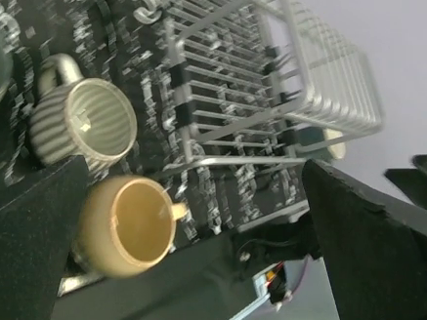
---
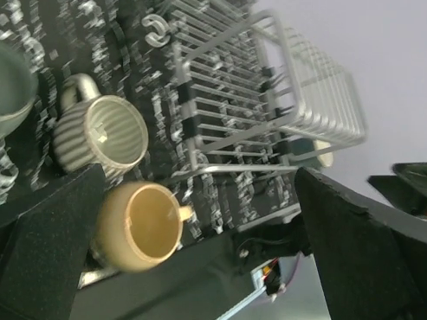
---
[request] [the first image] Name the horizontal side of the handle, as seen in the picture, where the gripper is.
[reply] Right.
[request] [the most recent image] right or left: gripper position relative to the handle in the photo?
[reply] Right.
